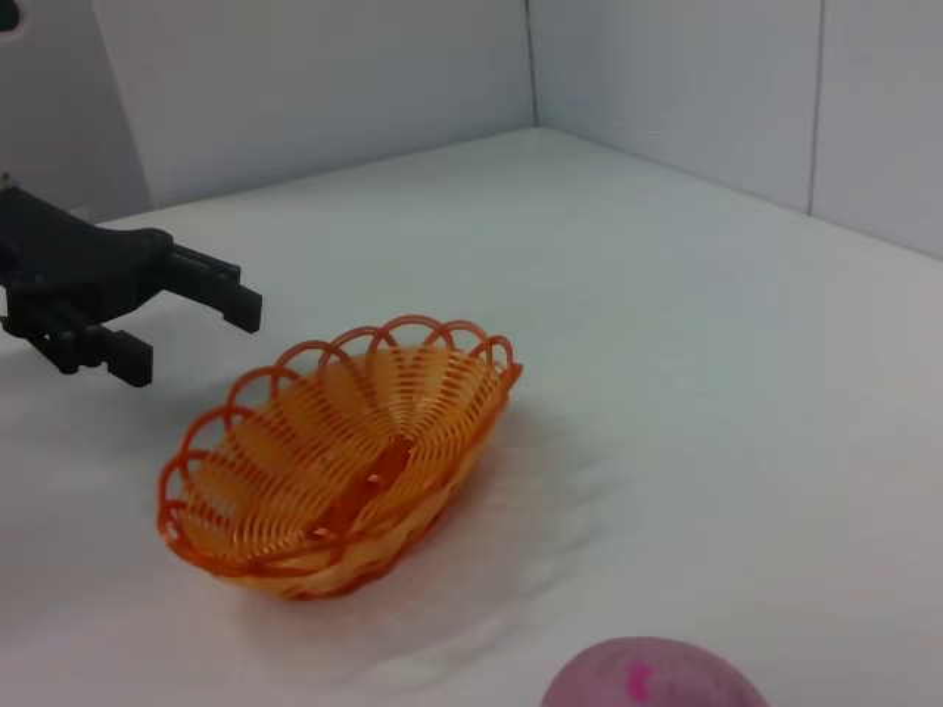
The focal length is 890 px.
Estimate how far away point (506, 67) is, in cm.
90.3
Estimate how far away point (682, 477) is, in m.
0.368
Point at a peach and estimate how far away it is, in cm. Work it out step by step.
Position in the image: (656, 679)
Edges: (559, 671), (740, 671)
Apparent span = 740 - 559 = 181 px
Physical span ≈ 4.8 cm
Depth = focal length * physical span / apparent span = 890 * 4.8 / 181 = 23.6 cm
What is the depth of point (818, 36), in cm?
56.1
